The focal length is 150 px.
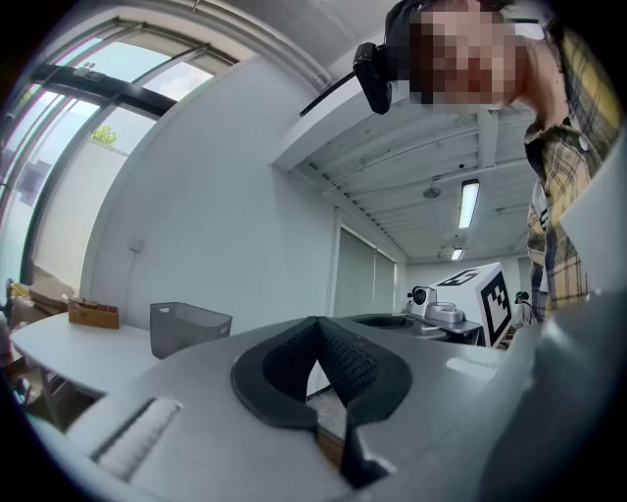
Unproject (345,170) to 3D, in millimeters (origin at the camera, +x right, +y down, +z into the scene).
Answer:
(370, -963, 1687)

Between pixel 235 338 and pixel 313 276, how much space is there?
1.609 m

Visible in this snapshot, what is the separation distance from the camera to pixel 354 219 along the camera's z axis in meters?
2.334

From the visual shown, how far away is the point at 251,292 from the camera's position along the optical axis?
113.7 centimetres

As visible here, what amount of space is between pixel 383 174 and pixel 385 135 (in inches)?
21.02

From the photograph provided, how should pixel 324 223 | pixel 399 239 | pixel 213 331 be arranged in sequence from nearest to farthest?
1. pixel 213 331
2. pixel 324 223
3. pixel 399 239

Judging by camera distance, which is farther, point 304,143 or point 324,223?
point 324,223

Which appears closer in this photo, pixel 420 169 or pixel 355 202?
pixel 420 169

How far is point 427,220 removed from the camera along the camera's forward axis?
237.3cm

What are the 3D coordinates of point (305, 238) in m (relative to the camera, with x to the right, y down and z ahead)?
(-0.114, -0.102, 1.633)

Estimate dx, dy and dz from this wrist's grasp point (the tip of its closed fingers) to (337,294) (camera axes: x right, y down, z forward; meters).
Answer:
(0.324, 0.651, 2.039)

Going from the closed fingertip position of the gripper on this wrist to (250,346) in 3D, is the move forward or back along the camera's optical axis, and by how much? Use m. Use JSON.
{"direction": "back", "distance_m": 0.047}

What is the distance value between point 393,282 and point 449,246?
1912mm

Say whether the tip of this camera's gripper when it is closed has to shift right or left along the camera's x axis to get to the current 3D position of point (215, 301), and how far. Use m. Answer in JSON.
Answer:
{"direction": "left", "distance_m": 0.742}

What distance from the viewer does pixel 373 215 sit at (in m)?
2.579

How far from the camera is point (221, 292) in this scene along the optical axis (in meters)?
0.973

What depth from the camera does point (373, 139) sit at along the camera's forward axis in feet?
4.025

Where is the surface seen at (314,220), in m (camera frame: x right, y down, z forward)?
(-0.005, -0.340, 1.784)

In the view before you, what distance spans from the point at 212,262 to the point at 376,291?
3226 millimetres

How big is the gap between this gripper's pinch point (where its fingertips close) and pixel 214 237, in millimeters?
1170

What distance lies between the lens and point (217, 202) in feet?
3.327

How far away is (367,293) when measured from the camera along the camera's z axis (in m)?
2.851

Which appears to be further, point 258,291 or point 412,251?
point 412,251

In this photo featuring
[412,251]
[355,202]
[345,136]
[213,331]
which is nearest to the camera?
[213,331]

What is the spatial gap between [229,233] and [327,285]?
49.52 inches

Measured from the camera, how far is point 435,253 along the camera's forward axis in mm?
3831

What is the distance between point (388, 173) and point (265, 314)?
2050mm
